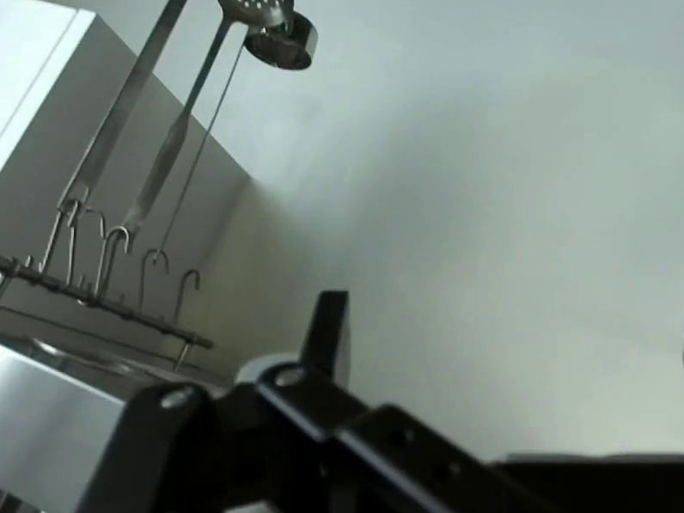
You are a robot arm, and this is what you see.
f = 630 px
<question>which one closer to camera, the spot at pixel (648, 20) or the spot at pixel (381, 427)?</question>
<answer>spot at pixel (381, 427)</answer>
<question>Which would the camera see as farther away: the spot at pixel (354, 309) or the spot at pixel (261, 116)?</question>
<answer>spot at pixel (261, 116)</answer>
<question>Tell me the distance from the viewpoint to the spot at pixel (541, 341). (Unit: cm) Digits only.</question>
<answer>69.2</answer>
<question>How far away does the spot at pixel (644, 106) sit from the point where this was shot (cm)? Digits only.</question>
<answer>74.9</answer>
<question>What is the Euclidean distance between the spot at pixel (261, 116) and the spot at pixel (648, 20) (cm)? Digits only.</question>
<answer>53.5</answer>
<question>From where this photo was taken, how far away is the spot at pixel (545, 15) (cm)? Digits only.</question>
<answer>82.9</answer>
